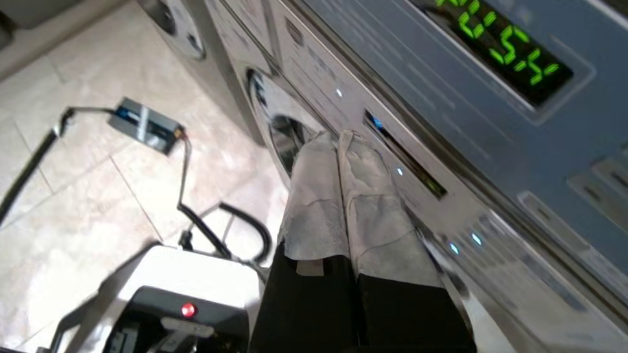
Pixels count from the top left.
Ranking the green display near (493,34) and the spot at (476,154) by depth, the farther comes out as the spot at (476,154).
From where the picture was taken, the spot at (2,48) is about 135 centimetres away.
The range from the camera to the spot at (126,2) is 144 centimetres.
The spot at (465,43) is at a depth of 14 centimetres.
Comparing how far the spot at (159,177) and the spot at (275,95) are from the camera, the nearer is the spot at (275,95).
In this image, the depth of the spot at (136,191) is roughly 124 centimetres.
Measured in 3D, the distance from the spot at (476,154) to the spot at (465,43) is 6 centimetres.
